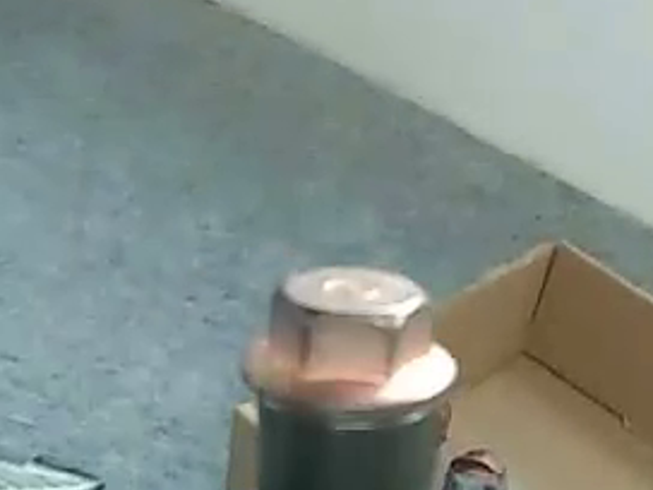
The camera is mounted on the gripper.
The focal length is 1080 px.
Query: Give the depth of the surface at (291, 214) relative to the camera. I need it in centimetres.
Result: 47.8 cm
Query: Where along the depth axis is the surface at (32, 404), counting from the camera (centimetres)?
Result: 36.1 cm
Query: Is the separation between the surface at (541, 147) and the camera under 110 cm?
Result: yes
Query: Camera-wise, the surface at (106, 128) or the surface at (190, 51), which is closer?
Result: the surface at (106, 128)
